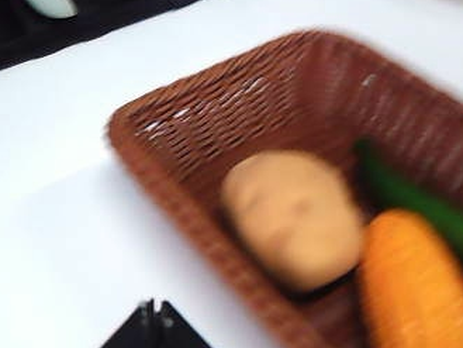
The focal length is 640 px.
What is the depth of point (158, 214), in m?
0.439
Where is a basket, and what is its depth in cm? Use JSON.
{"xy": [311, 90], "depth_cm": 46.2}
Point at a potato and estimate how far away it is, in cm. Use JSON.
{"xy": [293, 213], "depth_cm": 33.2}
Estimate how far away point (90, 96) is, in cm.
54.2
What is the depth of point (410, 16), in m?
0.576
